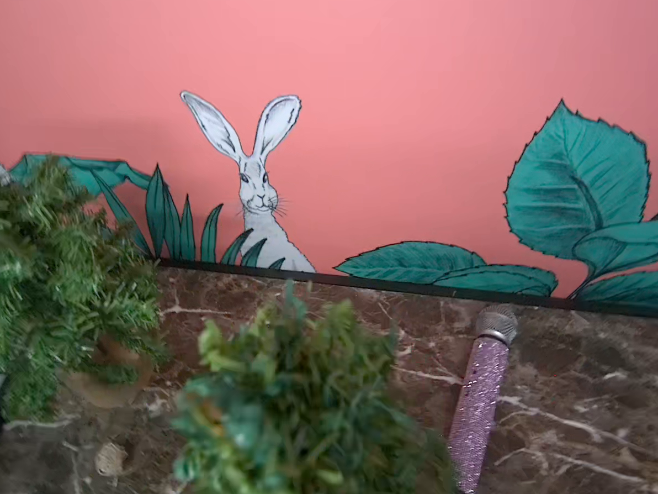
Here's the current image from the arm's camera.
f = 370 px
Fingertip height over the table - 0.38 m
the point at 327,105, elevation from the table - 0.26 m
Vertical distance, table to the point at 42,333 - 0.19 m
